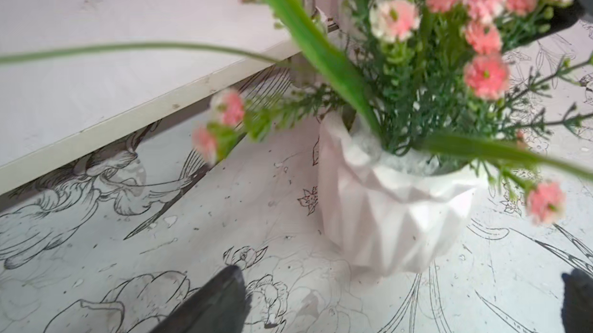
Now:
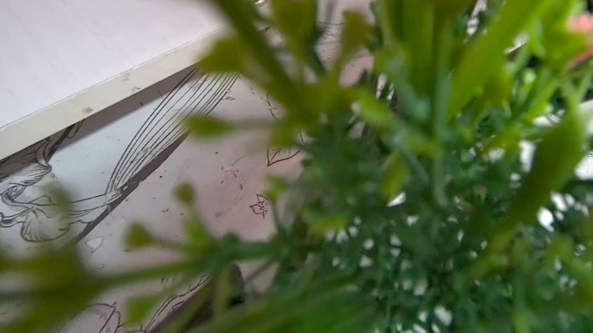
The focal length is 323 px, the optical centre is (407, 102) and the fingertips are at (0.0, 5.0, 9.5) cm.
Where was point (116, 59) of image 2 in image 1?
[199, 65]
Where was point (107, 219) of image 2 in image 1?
[181, 201]
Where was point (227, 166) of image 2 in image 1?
[278, 163]
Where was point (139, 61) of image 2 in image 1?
[218, 68]
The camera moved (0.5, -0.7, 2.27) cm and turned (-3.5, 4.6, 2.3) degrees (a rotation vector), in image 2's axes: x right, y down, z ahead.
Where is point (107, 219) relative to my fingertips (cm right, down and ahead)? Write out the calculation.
Same point in image 1: (181, 201)
Lens distortion: small
With the camera's turn undone = (181, 201) rotated by (3.5, -4.6, -2.3) degrees = (149, 195)
Parallax in x = 149 − 107 = 42 px
Pixels from centre = 149 − 407 = -258 px
Depth = (focal length × move right − pixels from centre × move ahead) ÷ parallax = (323 × 0.5 − (-258) × 2.27) ÷ 42 = (161.5 − (-585.66)) ÷ 42 = 747.16 ÷ 42 = 17.8 cm
Right of the camera ≈ -16.5 cm
Down from the camera ≈ 6.1 cm
From the fingertips = (right, down, depth) − fingertips = (-16.5, 6.1, 17.8) − (0.0, 5.0, 9.5) = (-16.5, 1.1, 8.3) cm
Between the fingers? no
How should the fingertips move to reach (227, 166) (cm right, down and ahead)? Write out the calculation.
Same point in image 1: (278, 163)
Lens distortion: small
With the camera's turn undone = (278, 163) rotated by (3.5, -4.6, -2.3) degrees = (251, 150)
Parallax in x = 251 − 227 = 24 px
Pixels from centre = 251 − 407 = -156 px
Depth = (focal length × move right − pixels from centre × move ahead) ÷ parallax = (323 × 0.5 − (-156) × 2.27) ÷ 24 = (161.5 − (-354.12)) ÷ 24 = 515.62 ÷ 24 = 21.5 cm
Right of the camera ≈ -12.0 cm
Down from the camera ≈ 4.0 cm
From the fingertips = (right, down, depth) − fingertips = (-12.0, 4.0, 21.5) − (0.0, 5.0, 9.5) = (-12.0, -1.0, 12.0) cm
Between the fingers? no
